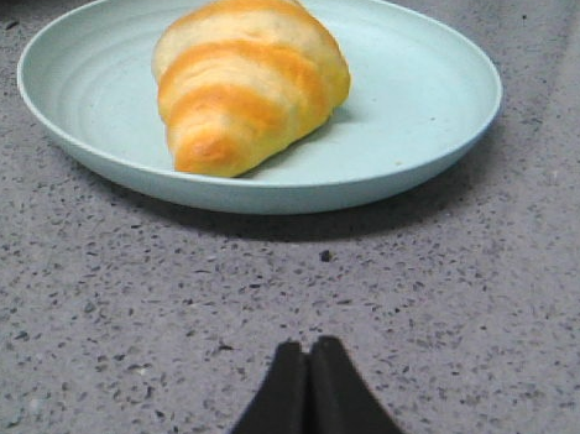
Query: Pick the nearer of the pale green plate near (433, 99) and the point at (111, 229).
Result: the point at (111, 229)
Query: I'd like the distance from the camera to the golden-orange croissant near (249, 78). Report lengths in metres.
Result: 0.230 metres
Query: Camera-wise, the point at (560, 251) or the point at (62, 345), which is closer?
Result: the point at (62, 345)
